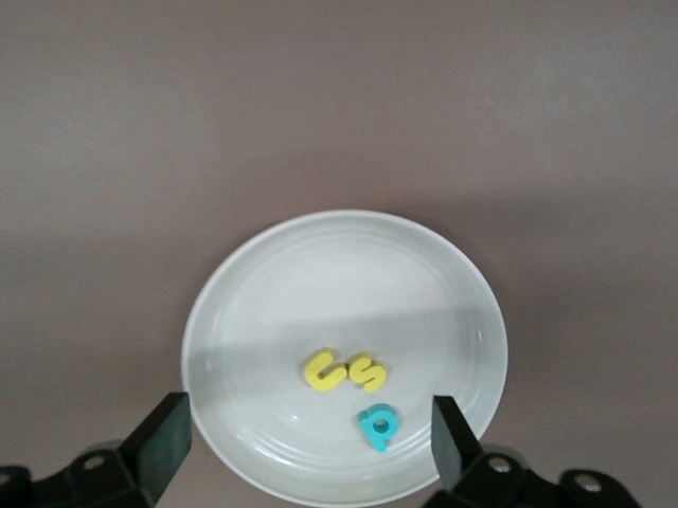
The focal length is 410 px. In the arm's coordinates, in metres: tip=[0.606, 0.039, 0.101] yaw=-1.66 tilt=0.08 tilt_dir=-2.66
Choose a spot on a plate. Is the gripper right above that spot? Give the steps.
Plate: at (352, 283)
Where the gripper would land: (316, 320)
Offset right in the image: about 0.024 m
Offset up in the image: about 0.024 m
Image right, in the arm's axes = (cos(yaw), sin(yaw)) = (cos(-1.66), sin(-1.66)) = (-0.089, -0.996)
Image up, in the arm's axes = (-sin(yaw), cos(yaw)) = (0.996, -0.089)
Move = offset right * image right + offset up * image up = 0.024 * (-0.089, -0.996) + 0.024 * (0.996, -0.089) = (0.022, -0.026) m
Target = tip + move = (0.606, 0.039) + (0.022, -0.026) = (0.628, 0.013) m
Distance to move = sqrt(0.022^2 + (-0.026)^2) = 0.034 m
Lined up (within 0.02 m)? 0.034 >= 0.02, so no
